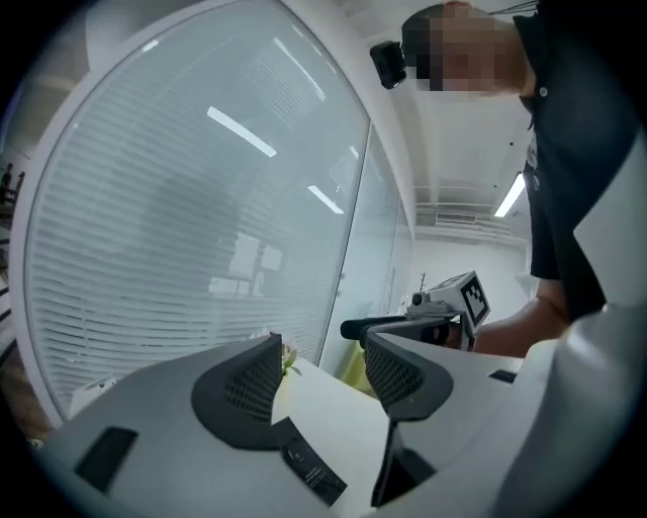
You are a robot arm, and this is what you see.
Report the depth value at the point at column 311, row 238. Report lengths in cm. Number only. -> 62.5
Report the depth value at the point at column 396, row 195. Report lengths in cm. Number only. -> 159.8
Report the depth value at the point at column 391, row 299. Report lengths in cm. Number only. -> 193.6
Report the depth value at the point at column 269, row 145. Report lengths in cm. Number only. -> 40.7
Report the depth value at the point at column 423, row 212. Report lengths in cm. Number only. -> 305.8
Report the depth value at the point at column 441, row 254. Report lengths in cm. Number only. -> 294.4
